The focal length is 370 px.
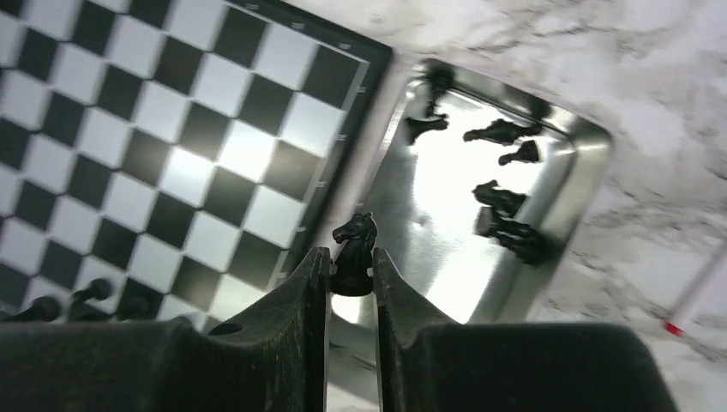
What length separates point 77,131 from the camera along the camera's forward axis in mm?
247

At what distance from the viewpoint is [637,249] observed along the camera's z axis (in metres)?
0.235

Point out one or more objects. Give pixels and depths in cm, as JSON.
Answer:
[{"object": "silver tin", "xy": [437, 197], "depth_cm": 24.3}, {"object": "board", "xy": [171, 128], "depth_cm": 24.1}, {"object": "black knight", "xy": [356, 233], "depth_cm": 14.0}]

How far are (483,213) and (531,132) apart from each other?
0.186ft

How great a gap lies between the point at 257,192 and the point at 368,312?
10.8 cm

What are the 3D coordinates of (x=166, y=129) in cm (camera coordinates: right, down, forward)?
(-13.0, -5.1, 24.1)

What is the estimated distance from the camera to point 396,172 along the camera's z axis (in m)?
0.243

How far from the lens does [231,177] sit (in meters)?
0.240

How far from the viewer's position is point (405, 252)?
0.248 m

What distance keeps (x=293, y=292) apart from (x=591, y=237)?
21.7 cm

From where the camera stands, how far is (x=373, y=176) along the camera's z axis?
0.245 metres

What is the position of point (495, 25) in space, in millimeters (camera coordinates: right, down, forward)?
(82, -115, 232)

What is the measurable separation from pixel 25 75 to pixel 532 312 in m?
0.364

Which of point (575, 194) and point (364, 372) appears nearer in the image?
point (575, 194)

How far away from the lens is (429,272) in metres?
0.248

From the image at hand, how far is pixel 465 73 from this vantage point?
0.720ft
